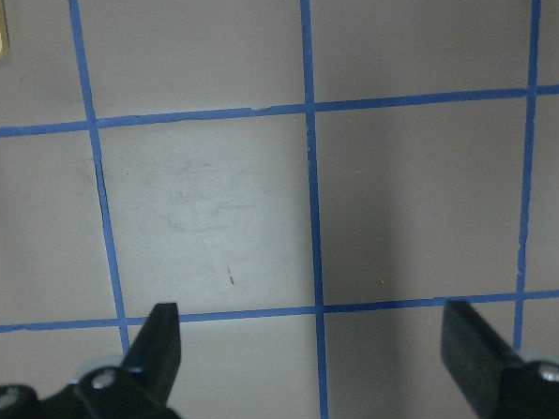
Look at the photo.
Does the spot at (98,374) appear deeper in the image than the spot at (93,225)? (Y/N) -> N
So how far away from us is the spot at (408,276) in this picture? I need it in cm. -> 52.0
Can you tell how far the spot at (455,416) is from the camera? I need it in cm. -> 56.6
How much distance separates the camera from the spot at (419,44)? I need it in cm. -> 46.0
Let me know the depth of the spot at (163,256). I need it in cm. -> 51.5
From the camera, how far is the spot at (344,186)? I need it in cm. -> 49.5
